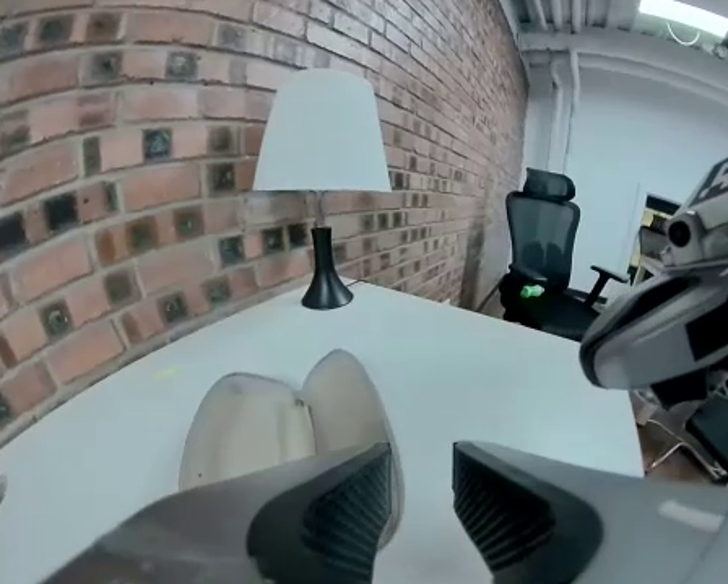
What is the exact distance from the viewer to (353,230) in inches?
24.76

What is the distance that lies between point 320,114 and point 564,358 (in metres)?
0.470

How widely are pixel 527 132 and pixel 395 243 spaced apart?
2512mm

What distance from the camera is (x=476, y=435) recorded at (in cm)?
18.6

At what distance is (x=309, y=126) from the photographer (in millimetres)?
301

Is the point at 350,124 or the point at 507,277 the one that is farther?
the point at 507,277

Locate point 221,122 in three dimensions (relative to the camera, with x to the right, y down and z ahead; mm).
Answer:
(-234, -270, 343)

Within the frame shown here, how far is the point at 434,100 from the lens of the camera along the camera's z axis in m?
0.745

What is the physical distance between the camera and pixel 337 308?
1.443 feet

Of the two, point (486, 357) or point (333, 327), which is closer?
point (486, 357)

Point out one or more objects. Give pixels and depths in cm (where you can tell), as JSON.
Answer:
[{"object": "case", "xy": [285, 431]}, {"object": "black office chair", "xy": [545, 243], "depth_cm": 112.4}]

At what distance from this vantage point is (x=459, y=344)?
319mm

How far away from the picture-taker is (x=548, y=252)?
1129 millimetres

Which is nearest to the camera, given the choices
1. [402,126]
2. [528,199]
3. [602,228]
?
[402,126]

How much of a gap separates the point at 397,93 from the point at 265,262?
59.2 centimetres

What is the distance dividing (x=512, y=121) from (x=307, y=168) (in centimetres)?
216.7

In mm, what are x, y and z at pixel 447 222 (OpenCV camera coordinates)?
(367, -322, 1047)

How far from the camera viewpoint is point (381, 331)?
0.365 m
